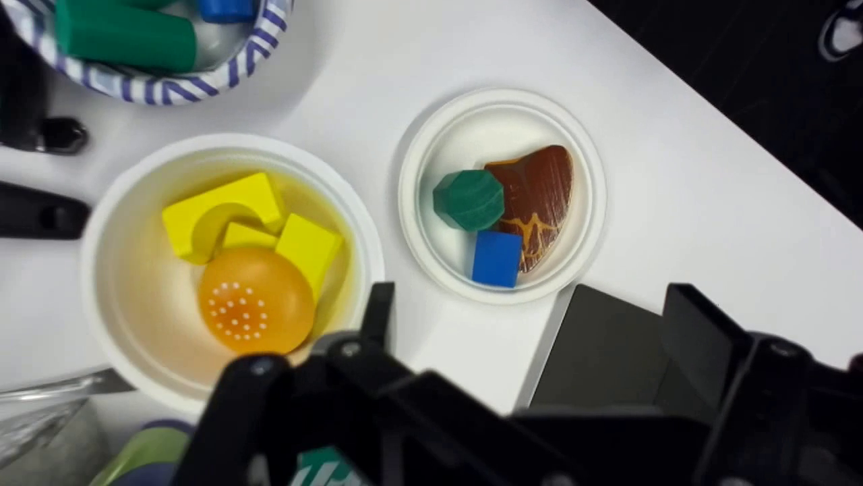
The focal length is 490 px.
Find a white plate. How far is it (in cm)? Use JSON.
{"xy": [495, 123], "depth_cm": 34.2}
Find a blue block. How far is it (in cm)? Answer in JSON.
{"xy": [495, 255], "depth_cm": 34.0}
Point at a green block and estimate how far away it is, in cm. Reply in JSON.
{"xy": [468, 191], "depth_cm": 30.8}
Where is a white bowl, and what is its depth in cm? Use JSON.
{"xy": [166, 353], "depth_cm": 26.7}
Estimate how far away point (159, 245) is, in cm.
26.7
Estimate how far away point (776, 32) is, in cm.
127.9
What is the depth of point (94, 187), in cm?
29.4
